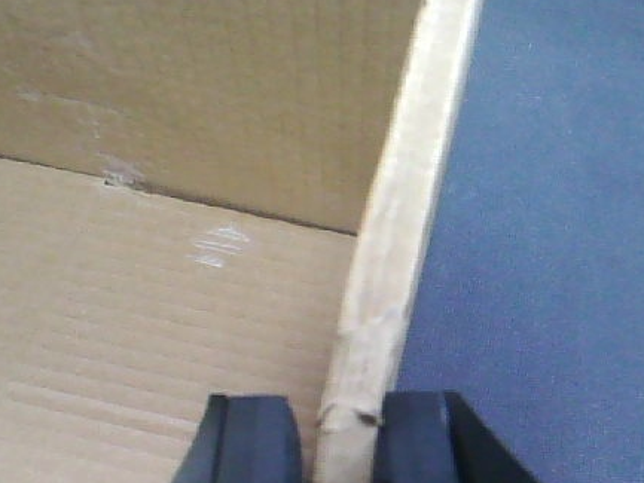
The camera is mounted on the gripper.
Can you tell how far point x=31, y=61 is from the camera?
Approx. 29.4 cm.
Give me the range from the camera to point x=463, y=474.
Approx. 8.7 cm.
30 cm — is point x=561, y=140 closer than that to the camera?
No.
